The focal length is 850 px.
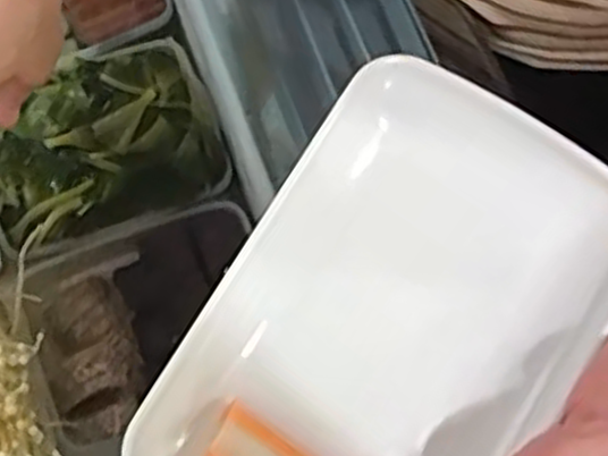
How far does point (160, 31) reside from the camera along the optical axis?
0.63 m

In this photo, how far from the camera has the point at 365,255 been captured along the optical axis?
1.219 ft

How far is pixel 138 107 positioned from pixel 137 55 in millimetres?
57

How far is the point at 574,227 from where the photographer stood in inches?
15.14

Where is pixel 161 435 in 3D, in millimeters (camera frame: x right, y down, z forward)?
(-58, 81, 345)

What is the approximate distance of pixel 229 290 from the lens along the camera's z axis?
348 mm

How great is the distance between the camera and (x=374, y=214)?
0.37 metres

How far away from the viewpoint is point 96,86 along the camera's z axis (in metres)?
0.59

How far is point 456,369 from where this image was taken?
37.7cm

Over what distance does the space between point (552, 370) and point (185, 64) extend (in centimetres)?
36.6

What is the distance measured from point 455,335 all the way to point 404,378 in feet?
0.09

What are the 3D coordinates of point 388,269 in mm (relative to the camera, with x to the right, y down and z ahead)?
(31, 15, 374)

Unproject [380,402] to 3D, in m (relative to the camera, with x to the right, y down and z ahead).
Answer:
(0.027, 0.067, 0.369)

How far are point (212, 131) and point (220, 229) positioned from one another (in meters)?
0.07

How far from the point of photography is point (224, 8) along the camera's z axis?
1.747 ft

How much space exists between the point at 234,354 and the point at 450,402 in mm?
89

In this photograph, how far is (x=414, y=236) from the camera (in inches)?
14.82

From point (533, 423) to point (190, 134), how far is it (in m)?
0.34
